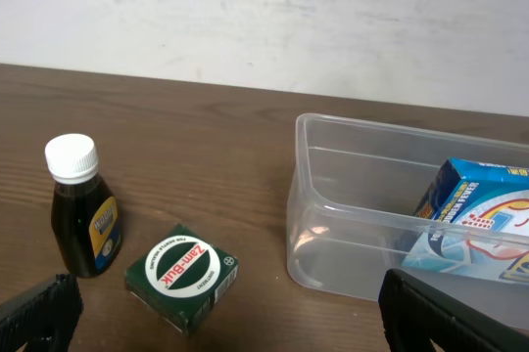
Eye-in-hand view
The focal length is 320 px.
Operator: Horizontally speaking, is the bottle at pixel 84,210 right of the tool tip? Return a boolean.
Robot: False
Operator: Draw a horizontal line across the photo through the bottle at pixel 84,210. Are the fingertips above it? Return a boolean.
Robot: False.
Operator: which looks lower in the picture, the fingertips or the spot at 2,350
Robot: The spot at 2,350.
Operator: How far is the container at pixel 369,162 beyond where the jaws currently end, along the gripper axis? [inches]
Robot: 8.3 inches.
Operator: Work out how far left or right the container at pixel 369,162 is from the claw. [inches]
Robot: 5.6 inches right.
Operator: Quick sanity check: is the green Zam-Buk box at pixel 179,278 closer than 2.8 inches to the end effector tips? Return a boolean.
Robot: False
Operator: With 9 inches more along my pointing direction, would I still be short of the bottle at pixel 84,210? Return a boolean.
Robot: False
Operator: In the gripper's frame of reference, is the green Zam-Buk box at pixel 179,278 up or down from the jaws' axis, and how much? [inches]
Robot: 3.8 inches down.
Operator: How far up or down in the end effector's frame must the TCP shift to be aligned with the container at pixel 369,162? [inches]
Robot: 2.0 inches down.
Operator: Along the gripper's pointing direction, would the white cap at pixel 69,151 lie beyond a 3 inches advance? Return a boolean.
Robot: True
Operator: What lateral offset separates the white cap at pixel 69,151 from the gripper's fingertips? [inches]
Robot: 3.8 inches left.
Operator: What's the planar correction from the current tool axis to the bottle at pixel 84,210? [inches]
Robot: 3.7 inches left, 1.7 inches down.
